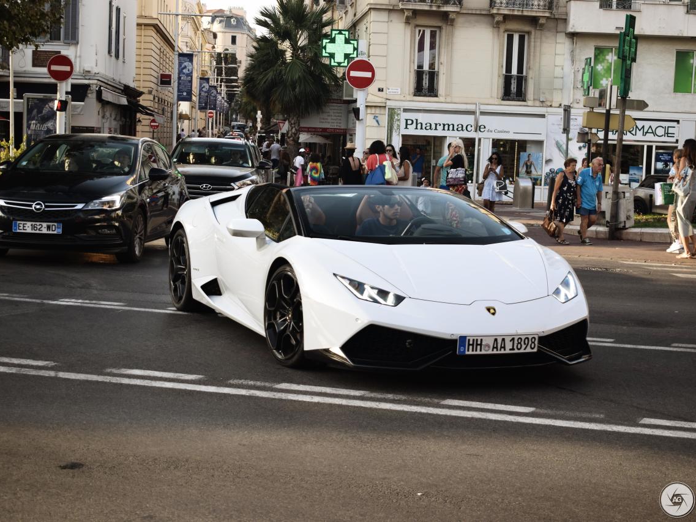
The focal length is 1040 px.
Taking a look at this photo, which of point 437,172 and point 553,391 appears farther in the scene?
point 437,172

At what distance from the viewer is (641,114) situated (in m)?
40.2

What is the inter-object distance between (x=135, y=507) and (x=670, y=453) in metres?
2.61

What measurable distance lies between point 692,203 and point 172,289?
34.4ft

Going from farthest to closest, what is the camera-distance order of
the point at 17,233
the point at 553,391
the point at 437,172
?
the point at 437,172
the point at 17,233
the point at 553,391

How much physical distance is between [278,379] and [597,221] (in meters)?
18.4

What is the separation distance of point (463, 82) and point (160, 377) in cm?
3522

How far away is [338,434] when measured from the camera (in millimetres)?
5212

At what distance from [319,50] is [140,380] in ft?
125

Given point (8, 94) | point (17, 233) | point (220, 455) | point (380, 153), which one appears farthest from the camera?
point (8, 94)

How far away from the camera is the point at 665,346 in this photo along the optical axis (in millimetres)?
8257

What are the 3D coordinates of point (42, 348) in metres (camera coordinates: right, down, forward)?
(-2.13, 0.61, 7.26)

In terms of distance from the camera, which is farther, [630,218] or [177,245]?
[630,218]

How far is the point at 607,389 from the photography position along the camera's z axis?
6.51 m

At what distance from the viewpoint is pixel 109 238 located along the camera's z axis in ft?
40.4

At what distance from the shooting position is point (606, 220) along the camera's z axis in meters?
21.3

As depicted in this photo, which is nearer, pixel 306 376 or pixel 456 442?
pixel 456 442

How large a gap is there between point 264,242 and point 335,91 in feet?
124

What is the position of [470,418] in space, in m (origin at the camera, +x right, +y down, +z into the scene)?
(0.67, 0.85, 5.63)

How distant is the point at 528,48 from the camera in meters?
40.7

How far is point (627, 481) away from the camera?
4.57m

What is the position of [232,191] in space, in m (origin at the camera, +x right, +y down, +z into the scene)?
(-0.99, -0.59, 8.87)

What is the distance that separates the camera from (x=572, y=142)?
132 feet
